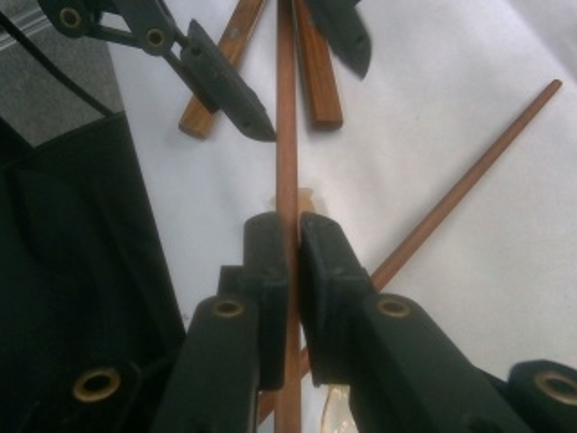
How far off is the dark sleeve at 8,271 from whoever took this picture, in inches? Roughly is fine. About 8 inches
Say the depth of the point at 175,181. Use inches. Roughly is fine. About 8 inches
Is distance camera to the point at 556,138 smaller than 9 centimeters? No
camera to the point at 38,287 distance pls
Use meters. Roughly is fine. About 0.20 meters
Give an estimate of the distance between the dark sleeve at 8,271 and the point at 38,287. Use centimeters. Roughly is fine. About 2 centimeters
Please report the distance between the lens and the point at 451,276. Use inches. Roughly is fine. About 7 inches
